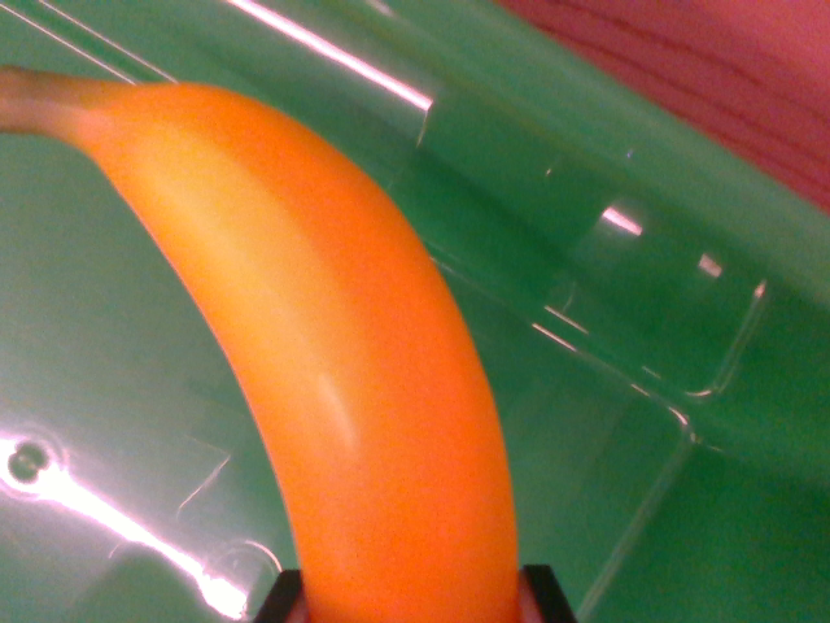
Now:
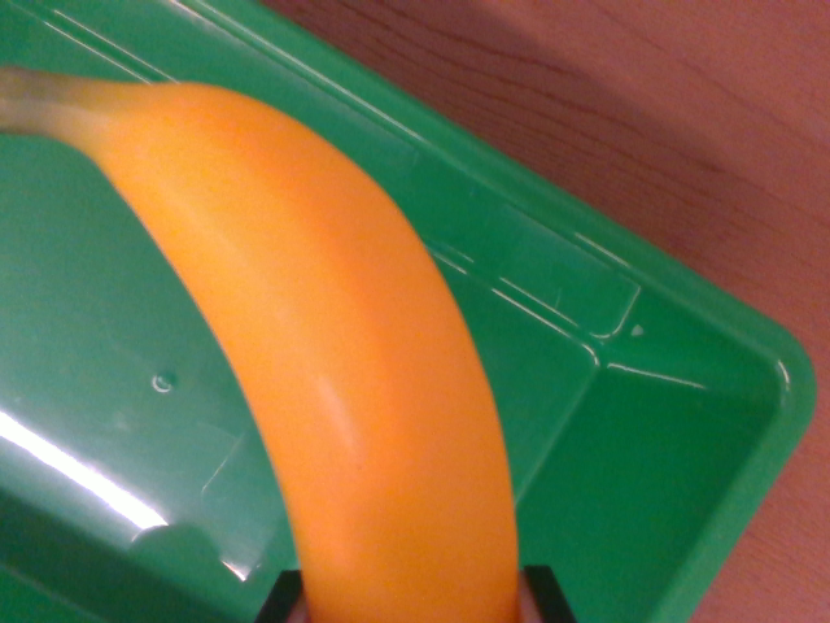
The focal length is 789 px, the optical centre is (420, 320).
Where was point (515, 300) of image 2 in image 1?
[569, 340]
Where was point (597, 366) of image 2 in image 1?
[691, 442]
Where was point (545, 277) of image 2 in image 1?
[614, 305]
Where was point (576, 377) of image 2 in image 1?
[660, 454]
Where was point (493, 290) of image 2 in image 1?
[536, 326]
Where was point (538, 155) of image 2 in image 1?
hidden
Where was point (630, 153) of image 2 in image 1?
[744, 120]
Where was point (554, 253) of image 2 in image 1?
[628, 270]
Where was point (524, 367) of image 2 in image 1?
[583, 441]
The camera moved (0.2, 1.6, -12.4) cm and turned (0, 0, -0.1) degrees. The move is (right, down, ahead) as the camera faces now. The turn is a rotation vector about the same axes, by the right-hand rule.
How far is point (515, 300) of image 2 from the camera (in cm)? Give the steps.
In image 1: (569, 340)
Lens distortion: small
Corrected for the turn = (569, 340) rotated by (0, 0, 0.1) degrees = (569, 340)
Disparity in x = 569 - 515 = 54 px
Pixels from centre = 569 - 420 = 149 px
Depth = (focal length * move right - pixels from centre * move ahead) / disparity = (789 * 0.2 - 149 * (-12.4)) / 54 = (157.8 - (-1847.6)) / 54 = 2005.4 / 54 = 37.1 cm
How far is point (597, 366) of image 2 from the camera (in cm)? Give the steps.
In image 1: (691, 442)
Lens distortion: small
Corrected for the turn = (691, 442) rotated by (0, 0, 0.1) degrees = (691, 442)
Disparity in x = 691 - 597 = 94 px
Pixels from centre = 691 - 420 = 271 px
Depth = (focal length * move right - pixels from centre * move ahead) / disparity = (789 * 0.2 - 271 * (-12.4)) / 94 = (157.8 - (-3360.4)) / 94 = 3518.2 / 94 = 37.4 cm
